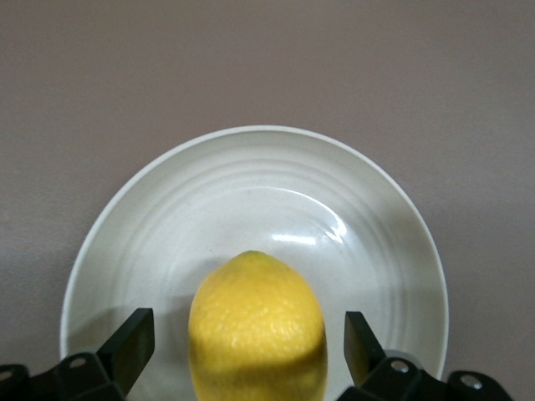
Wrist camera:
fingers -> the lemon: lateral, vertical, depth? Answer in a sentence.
The displacement from the fingertips to the lemon in the end-effector frame is 0.6 centimeters to the right, 2.1 centimeters up and 4.3 centimeters back.

